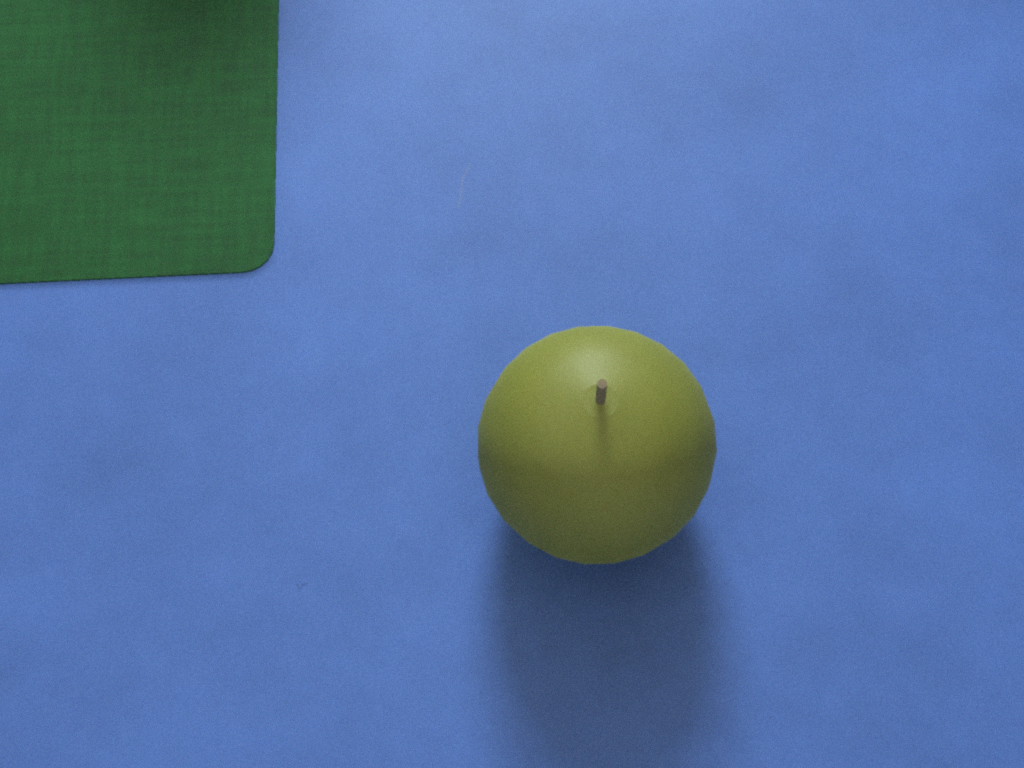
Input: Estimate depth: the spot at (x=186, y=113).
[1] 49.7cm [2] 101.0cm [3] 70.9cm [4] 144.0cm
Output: 1
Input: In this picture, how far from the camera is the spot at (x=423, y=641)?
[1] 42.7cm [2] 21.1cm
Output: 1
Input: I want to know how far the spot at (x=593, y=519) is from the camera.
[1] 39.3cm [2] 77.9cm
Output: 1
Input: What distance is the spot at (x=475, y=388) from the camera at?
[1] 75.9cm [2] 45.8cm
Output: 2
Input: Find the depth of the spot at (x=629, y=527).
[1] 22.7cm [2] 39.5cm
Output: 2
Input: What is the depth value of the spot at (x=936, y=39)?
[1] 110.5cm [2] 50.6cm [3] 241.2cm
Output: 2
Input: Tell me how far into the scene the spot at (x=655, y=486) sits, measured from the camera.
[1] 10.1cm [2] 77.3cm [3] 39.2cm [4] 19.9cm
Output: 3
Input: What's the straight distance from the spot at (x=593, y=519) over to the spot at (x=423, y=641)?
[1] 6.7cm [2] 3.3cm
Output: 1
